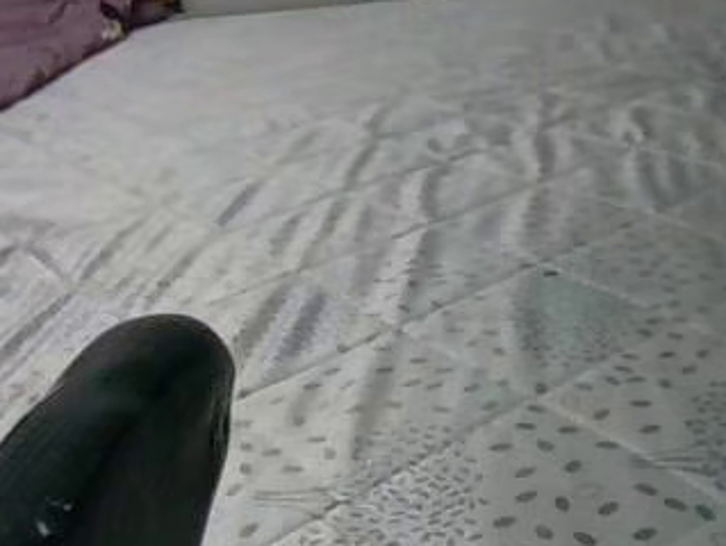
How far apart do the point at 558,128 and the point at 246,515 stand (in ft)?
1.577

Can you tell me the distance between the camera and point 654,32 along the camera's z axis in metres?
0.983

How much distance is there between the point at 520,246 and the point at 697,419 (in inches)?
7.90

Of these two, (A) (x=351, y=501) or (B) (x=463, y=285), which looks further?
(B) (x=463, y=285)

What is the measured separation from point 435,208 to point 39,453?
22.02 inches

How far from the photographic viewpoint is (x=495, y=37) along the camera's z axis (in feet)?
3.480

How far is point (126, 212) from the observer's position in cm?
70.2

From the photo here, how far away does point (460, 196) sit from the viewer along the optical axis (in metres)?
0.636

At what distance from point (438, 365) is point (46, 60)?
933 millimetres

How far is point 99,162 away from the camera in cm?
82.7

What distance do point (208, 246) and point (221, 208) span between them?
70 mm

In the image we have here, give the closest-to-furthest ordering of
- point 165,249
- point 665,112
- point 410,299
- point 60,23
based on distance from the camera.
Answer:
point 410,299 → point 165,249 → point 665,112 → point 60,23

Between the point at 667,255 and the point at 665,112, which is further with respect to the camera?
the point at 665,112

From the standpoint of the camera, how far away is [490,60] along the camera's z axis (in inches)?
38.37

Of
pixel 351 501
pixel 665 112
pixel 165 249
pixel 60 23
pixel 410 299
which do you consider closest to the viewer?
pixel 351 501

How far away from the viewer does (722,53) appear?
87.3 centimetres

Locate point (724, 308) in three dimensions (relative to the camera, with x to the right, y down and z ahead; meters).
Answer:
(0.181, 0.018, 0.450)

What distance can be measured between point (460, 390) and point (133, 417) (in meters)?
0.344

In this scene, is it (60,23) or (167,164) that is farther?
(60,23)

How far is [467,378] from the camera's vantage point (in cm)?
42.3

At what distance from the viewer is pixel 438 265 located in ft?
1.772

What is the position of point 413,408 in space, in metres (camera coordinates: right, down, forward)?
(0.022, 0.060, 0.408)

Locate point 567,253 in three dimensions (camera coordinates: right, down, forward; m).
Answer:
(0.118, -0.011, 0.530)
